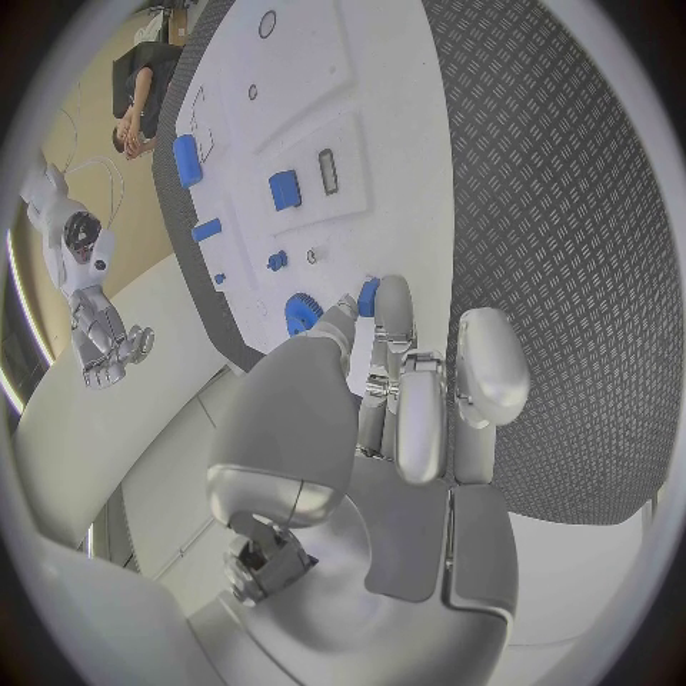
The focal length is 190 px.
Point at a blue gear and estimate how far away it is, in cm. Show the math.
Location: (303, 310)
Edges: (287, 326), (314, 299)
Apparent span = √((314 - 287)² + (326 - 299)²) = 38 px
True span ≈ 3.8 cm
Distance from the camera = focal length × true span / apparent span = 190 × 3.8 / 38 = 19.0 cm
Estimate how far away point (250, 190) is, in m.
0.159
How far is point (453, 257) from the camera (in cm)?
10.9
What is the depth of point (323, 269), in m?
0.161
